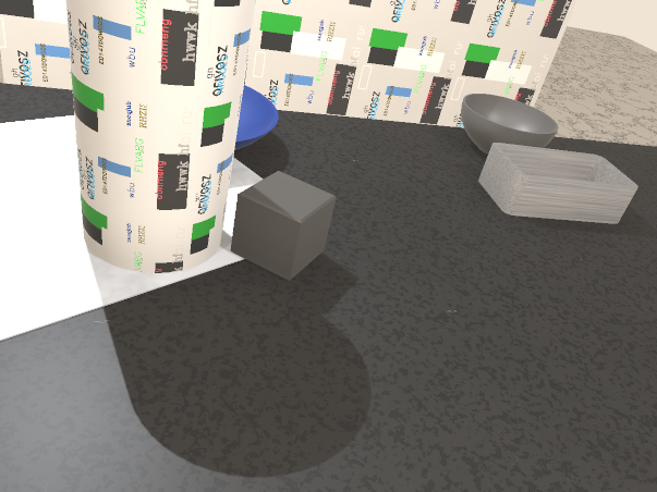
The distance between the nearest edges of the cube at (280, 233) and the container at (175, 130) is 7 millimetres.
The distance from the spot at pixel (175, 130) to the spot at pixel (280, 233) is 86 millimetres.
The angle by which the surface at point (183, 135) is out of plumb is 1°.
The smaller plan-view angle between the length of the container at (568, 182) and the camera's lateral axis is 11°.
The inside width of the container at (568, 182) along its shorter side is 56 millimetres.
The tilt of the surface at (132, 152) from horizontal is 89°.
